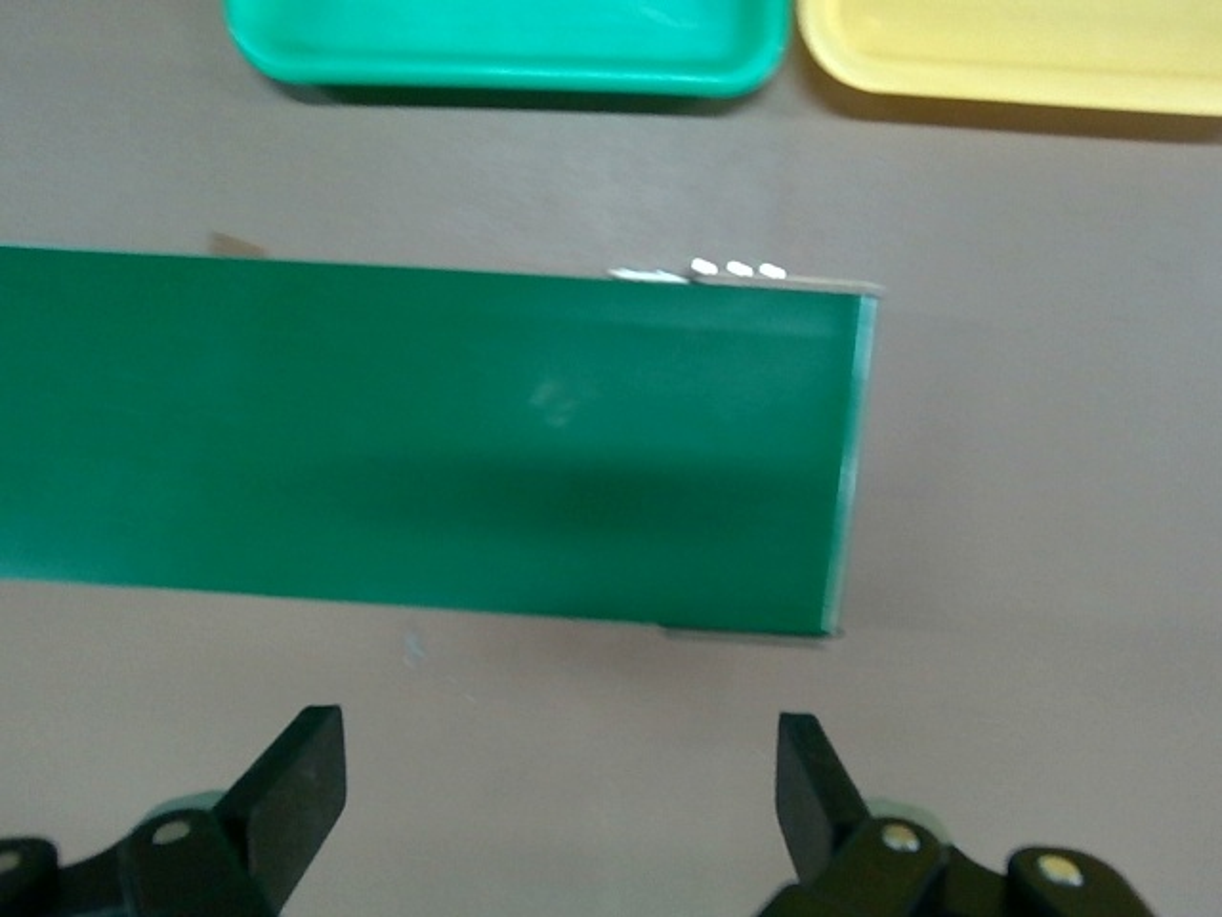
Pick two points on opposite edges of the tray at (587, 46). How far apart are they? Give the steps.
Real size ~ 24.6 cm
Opposite edges: (239, 47), (783, 47)
Size in the image = 783 - 239 = 544 px
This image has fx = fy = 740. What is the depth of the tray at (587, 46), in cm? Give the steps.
Distance from the camera = focal length * real size / size in the image = 740 * 24.6 / 544 = 33.5 cm
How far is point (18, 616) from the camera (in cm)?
41.3
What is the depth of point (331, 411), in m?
0.317
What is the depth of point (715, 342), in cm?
30.7
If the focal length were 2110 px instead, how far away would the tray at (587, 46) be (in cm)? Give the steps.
Distance from the camera = focal length * real size / size in the image = 2110 * 24.6 / 544 = 95.4 cm
